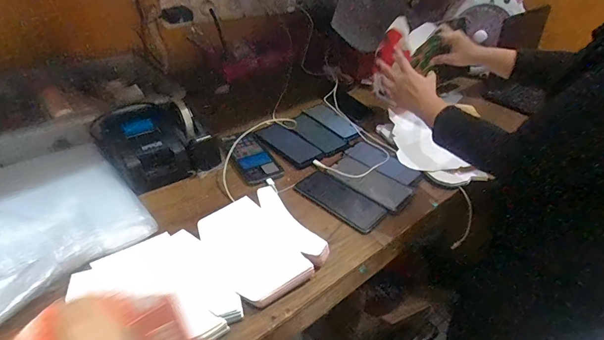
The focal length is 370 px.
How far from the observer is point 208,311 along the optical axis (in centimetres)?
45.5

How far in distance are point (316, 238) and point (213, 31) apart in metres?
0.583

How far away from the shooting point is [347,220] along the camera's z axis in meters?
0.638

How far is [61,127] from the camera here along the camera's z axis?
663 mm

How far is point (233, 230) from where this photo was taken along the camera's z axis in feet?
1.889

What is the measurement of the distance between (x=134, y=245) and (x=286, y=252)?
222 mm

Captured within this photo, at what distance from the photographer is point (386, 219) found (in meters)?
0.647

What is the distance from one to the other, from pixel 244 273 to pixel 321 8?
2.272 feet

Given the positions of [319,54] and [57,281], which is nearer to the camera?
[57,281]

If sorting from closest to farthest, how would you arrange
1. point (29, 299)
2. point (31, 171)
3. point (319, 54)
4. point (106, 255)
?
1. point (29, 299)
2. point (106, 255)
3. point (31, 171)
4. point (319, 54)

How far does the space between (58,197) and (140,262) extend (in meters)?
0.204

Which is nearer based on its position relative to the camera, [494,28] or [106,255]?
[106,255]

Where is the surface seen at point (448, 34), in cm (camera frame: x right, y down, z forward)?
(32.5, -30.0, 81.4)

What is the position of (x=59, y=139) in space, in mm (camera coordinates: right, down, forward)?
(-437, -55, 661)

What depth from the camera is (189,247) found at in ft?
1.803

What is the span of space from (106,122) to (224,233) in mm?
340

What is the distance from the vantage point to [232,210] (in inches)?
23.58

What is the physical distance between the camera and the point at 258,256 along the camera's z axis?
53.9cm

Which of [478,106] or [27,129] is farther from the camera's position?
[478,106]

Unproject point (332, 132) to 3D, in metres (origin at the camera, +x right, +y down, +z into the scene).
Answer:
(0.070, -0.086, 0.847)

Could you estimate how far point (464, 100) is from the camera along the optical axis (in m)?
1.027

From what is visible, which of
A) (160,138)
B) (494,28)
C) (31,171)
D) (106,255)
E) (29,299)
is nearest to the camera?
(29,299)

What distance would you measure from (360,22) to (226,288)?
2.471ft
